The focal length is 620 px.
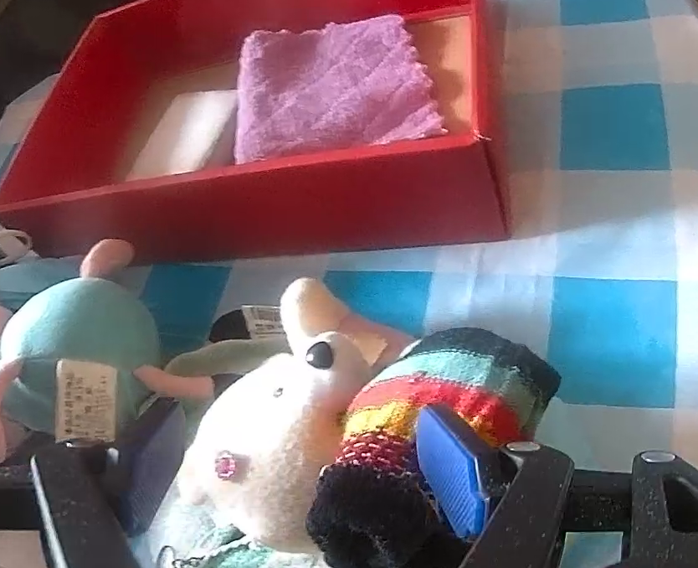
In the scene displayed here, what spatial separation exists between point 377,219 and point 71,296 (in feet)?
0.46

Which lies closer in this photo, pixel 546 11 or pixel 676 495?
pixel 676 495

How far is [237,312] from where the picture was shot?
0.995 ft

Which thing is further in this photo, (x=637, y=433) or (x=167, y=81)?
(x=167, y=81)

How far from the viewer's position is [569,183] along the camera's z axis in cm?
27.6

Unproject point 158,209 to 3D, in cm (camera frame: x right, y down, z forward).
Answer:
(-9.1, -3.5, 28.9)

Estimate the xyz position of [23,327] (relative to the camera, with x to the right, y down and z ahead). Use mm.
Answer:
(-141, 20, 245)

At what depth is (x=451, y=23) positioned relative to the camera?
14.17 inches

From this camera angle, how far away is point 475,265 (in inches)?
10.77

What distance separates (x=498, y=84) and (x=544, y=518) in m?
0.25

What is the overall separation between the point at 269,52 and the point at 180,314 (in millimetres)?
166

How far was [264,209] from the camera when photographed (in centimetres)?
27.9

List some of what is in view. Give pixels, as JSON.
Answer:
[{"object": "white plush", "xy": [269, 441]}, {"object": "striped knit sock", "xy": [449, 400]}]

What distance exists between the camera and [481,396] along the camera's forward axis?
0.558 ft

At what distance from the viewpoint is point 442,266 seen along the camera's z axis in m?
0.28

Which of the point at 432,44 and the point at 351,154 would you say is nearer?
the point at 351,154

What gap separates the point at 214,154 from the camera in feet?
1.13

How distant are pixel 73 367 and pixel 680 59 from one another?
13.05 inches
